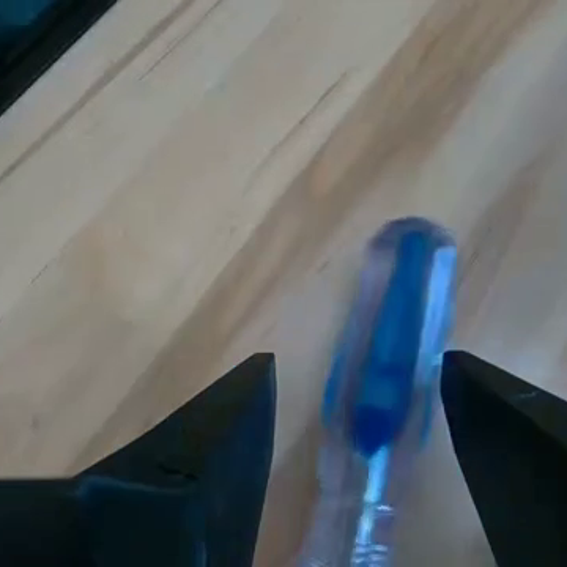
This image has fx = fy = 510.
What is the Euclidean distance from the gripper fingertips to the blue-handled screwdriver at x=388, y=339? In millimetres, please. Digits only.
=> 24
